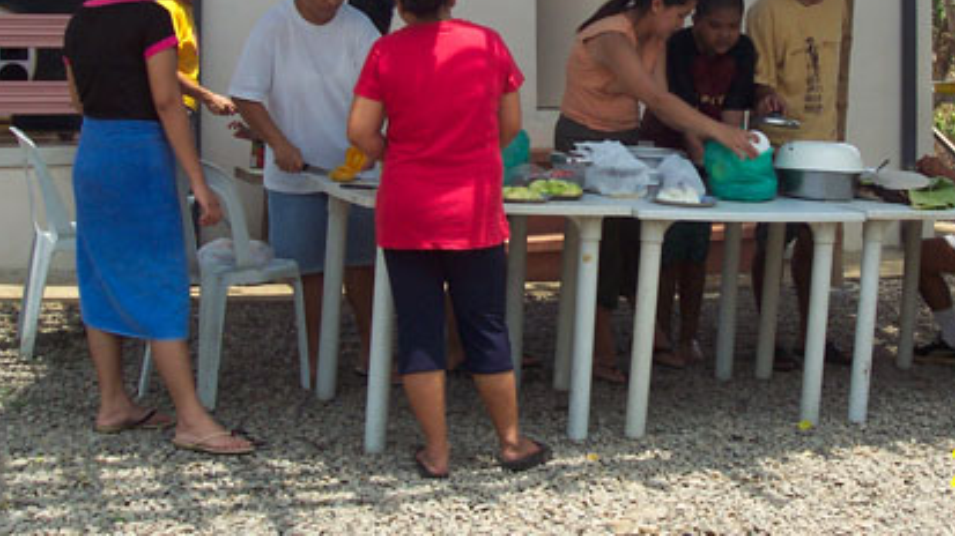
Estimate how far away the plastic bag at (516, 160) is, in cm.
474.4
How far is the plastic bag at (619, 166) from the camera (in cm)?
457.4
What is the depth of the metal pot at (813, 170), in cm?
487.5
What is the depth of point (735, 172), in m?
4.727
